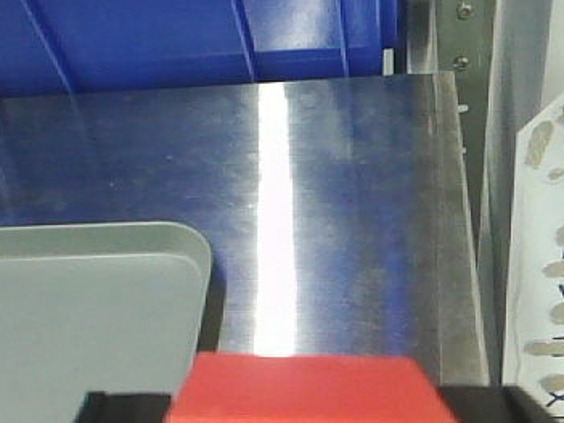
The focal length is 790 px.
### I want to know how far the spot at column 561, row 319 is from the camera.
93.8 centimetres

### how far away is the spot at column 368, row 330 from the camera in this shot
37.3 centimetres

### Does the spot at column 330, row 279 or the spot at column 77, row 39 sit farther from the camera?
The spot at column 77, row 39

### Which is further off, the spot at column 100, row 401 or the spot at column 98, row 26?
The spot at column 98, row 26

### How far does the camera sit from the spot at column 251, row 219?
43.7 centimetres

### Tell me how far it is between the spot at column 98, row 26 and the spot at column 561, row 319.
65.5 centimetres

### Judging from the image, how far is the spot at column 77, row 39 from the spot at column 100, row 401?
46.0 centimetres

